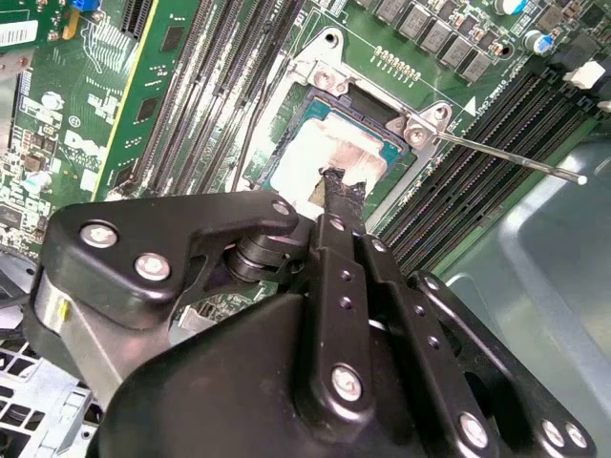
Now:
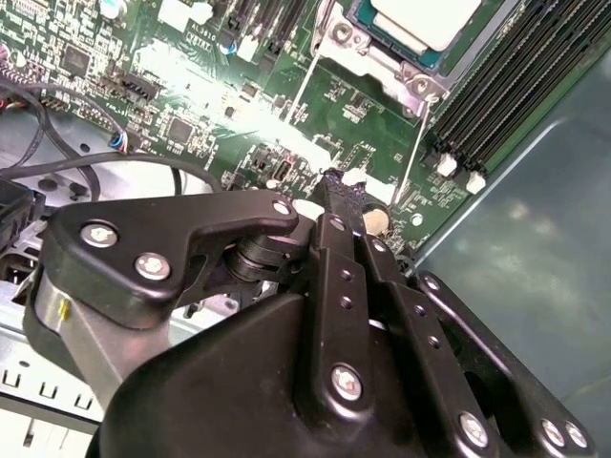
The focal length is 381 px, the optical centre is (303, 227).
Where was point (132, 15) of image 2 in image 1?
[56, 184]
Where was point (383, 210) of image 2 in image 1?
hidden
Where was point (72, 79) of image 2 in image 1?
[7, 230]
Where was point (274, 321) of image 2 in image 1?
on the gripper
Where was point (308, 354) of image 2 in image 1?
on the gripper
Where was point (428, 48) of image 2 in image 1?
hidden
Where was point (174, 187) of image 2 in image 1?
hidden
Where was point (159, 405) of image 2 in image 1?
on the gripper
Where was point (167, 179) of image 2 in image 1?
hidden
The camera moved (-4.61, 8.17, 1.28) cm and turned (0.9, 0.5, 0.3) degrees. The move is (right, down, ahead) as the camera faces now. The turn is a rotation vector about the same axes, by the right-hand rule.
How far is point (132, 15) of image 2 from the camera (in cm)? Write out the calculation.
In image 1: (56, 184)
Lens distortion: small
Corrected for the turn = (56, 184) rotated by (-0.9, -0.5, -0.3) degrees = (51, 191)
Disparity in y = 191 - 15 = 176 px
Pixels from centre = 191 - 227 = -36 px
Depth = (focal length * move down - pixels from centre * move ahead) / disparity = (381 * 8.17 - (-36) * 1.28) / 176 = (3112.77 - (-46.08)) / 176 = 3158.85 / 176 = 17.9 cm
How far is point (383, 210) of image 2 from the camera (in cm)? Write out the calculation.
In image 1: hidden, so can't triangulate
Estimated depth ~ 22.7 cm
